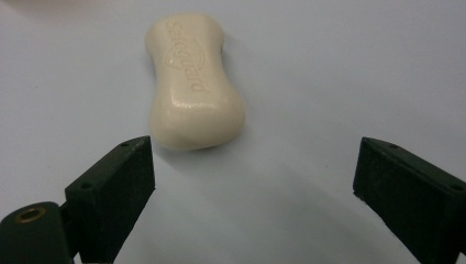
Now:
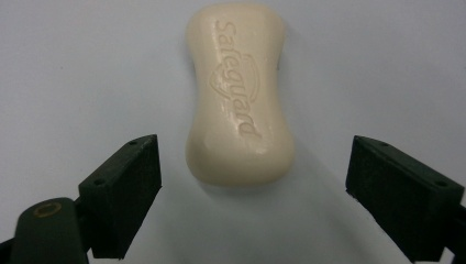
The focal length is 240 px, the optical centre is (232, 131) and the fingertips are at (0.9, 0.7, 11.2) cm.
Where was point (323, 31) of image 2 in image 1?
[257, 35]
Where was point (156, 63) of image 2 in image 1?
[121, 72]
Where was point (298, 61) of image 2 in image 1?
[241, 57]
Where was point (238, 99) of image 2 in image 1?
[188, 69]
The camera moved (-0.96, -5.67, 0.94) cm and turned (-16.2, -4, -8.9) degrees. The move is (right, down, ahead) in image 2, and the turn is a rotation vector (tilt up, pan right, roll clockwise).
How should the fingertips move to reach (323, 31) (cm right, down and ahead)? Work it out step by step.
Match in image 1: (257, 35)
Lens distortion: small
Corrected for the turn = (257, 35) rotated by (16.2, 4, 8.9) degrees = (303, -50)
Parallax in y = -50 - 31 = -81 px
Pixels from centre = -50 - 131 = -181 px
Depth = (focal length · move down - pixels from centre · move ahead) / parallax = (240 · (-5.67) - (-181) · 0.94) / (-81) = (-1360.8 - (-170.14)) / (-81) = -1190.66 / (-81) = 14.7 cm
Right of the camera = (x - centre x) · depth / focal length = (323 - 232) · 14.7 / 240 = 5.6 cm
Down from the camera = (y - centre y) · depth / focal length = (31 - 131) · 14.7 / 240 = -6.1 cm
Offset = (right, down, depth) - fingertips = (5.6, -6.1, 14.7) - (0.9, 0.7, 11.2) = (4.7, -6.8, 3.5) cm
Between the fingers? no
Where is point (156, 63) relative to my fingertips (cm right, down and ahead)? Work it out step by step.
Match in image 1: (121, 72)
Lens distortion: small
Corrected for the turn = (121, 72) rotated by (16.2, 4, 8.9) degrees = (145, -22)
Parallax in y = -22 - 63 = -85 px
Pixels from centre = -22 - 131 = -153 px
Depth = (focal length · move down - pixels from centre · move ahead) / parallax = (240 · (-5.67) - (-153) · 0.94) / (-85) = (-1360.8 - (-143.82)) / (-85) = -1216.98 / (-85) = 14.3 cm
Right of the camera = (x - centre x) · depth / focal length = (156 - 232) · 14.3 / 240 = -4.5 cm
Down from the camera = (y - centre y) · depth / focal length = (63 - 131) · 14.3 / 240 = -4.1 cm
Offset = (right, down, depth) - fingertips = (-4.5, -4.1, 14.3) - (0.9, 0.7, 11.2) = (-5.4, -4.8, 3.1) cm
Between the fingers? no
